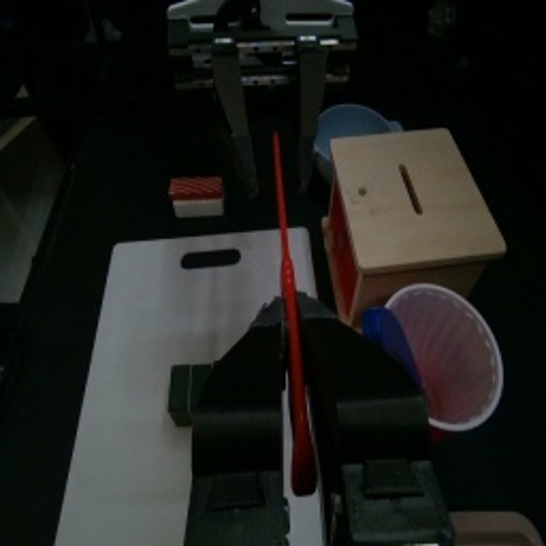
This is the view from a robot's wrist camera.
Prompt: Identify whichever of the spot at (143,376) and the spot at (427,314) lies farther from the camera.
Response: spot at (143,376)

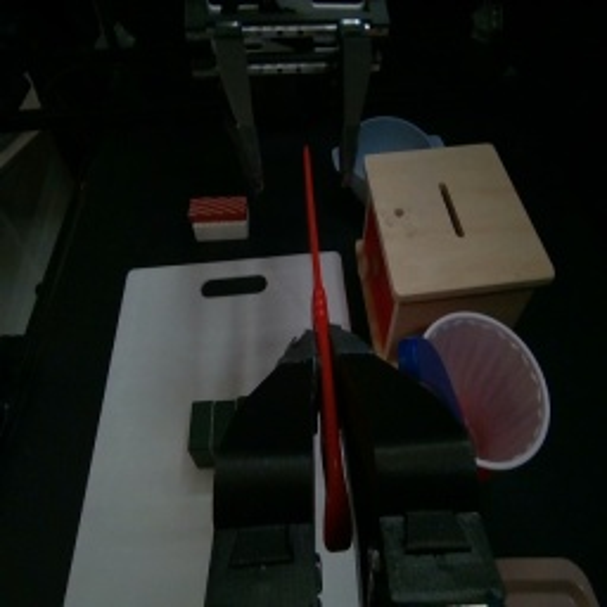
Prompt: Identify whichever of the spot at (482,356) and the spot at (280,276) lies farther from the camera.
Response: spot at (280,276)

